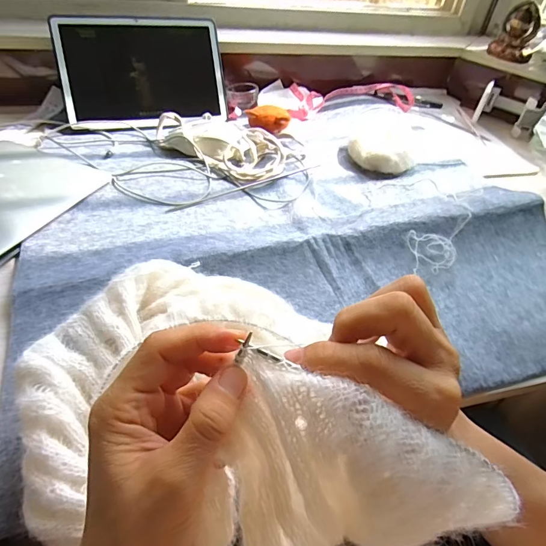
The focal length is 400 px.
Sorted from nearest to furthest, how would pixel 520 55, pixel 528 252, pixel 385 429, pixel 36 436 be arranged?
1. pixel 385 429
2. pixel 36 436
3. pixel 528 252
4. pixel 520 55

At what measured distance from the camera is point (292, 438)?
0.176 meters

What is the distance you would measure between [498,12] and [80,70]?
31.63 inches

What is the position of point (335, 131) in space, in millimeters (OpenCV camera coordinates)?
(104, -235, 667)

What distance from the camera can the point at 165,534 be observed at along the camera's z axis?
0.530 feet

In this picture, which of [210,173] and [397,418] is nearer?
[397,418]

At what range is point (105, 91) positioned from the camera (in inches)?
23.91

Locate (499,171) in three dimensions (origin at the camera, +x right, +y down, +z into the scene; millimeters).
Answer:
(352, -158, 623)

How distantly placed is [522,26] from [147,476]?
0.885 metres

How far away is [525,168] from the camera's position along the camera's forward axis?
2.111 feet

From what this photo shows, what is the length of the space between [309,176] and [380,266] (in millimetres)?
189

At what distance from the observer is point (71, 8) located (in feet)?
2.140

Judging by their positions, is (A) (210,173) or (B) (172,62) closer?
(A) (210,173)

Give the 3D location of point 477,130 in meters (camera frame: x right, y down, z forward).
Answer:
(0.367, -0.255, 0.719)

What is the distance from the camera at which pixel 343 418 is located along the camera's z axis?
166 mm

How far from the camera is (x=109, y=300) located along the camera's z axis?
0.310m

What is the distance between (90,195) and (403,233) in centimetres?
37.3

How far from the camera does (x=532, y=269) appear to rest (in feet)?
1.528

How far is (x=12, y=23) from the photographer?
0.633 m

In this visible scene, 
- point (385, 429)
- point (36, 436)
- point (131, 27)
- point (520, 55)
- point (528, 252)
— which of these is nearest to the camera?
point (385, 429)

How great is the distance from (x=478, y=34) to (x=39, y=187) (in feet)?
2.921

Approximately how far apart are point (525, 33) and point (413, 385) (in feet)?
2.623

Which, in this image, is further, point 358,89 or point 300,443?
point 358,89
